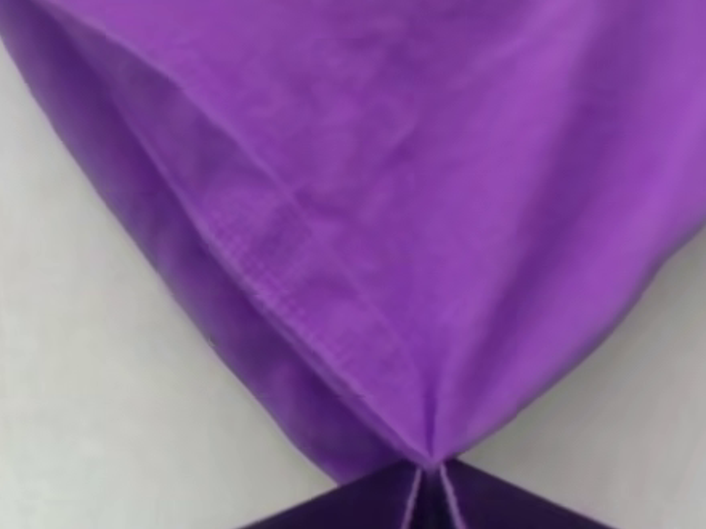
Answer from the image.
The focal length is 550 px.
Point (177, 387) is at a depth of 124 millimeters.
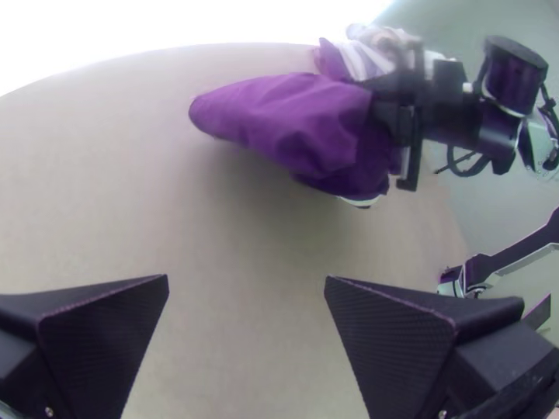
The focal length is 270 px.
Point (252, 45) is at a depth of 465 millimeters.
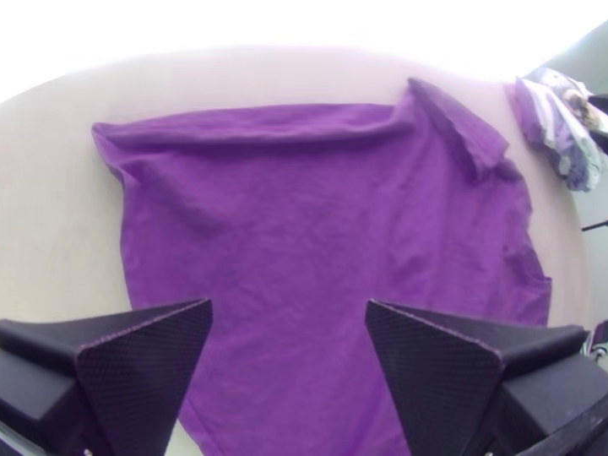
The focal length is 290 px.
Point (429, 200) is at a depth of 296 millimeters.
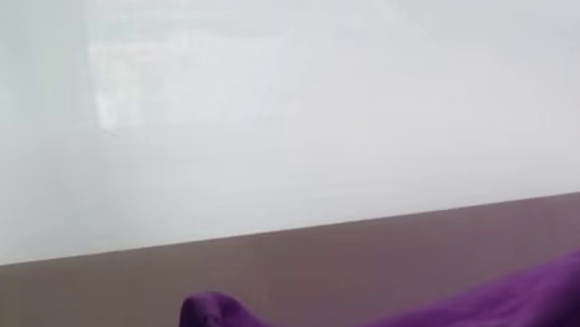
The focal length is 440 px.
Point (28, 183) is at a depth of 393 millimeters.
